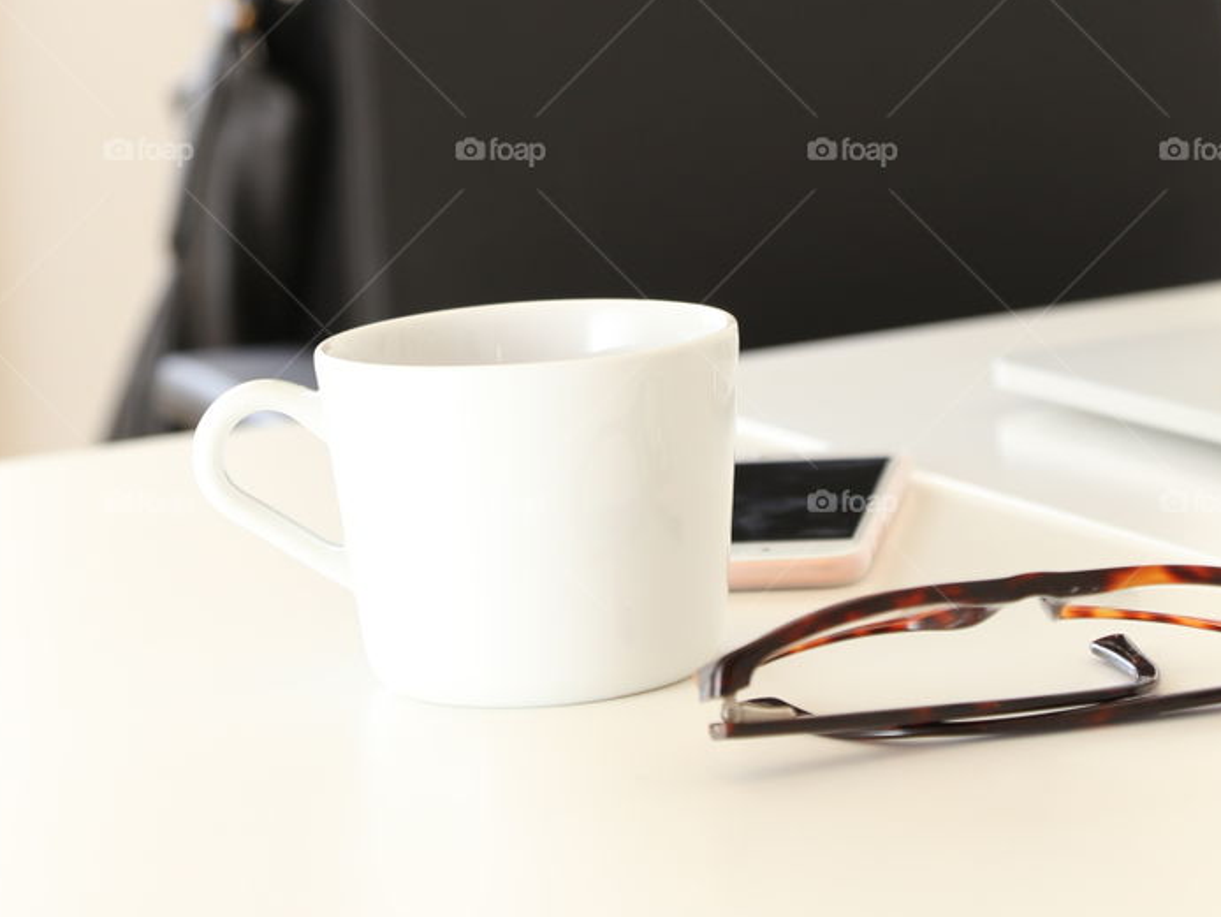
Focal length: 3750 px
Input: Depth check: which is nearer the camera, the smartphone seen at (810, 520) or the white coffee mug seen at (518, 491)?
Options: the white coffee mug | the smartphone
Output: the white coffee mug
Input: In this picture, how far from the camera is pixel (1184, 819)?
Options: 0.741 metres | 1.606 metres | 0.342 metres | 3.480 metres
Output: 0.741 metres
Input: The eyeglasses seen at (1058, 604) and pixel (310, 178): which of them is farther from the lens?
Options: pixel (310, 178) | the eyeglasses seen at (1058, 604)
Output: pixel (310, 178)
